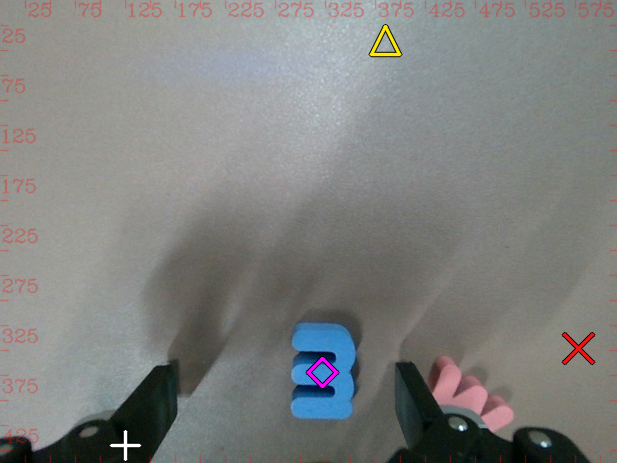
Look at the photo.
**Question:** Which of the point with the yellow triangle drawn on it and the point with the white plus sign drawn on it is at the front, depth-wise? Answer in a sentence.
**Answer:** Closer: the point with the white plus sign drawn on it

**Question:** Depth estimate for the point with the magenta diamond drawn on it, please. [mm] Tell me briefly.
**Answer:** Depth: 143 millimeters.

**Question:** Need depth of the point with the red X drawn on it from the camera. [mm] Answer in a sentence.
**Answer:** The camera is 150 millimeters from the point with the red X drawn on it.

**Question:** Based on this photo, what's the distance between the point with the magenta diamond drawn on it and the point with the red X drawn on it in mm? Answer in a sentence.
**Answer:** They're about 104 millimeters apart.

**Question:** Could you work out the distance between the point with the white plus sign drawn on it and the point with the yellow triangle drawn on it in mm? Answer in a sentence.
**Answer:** It's about 157 millimeters.

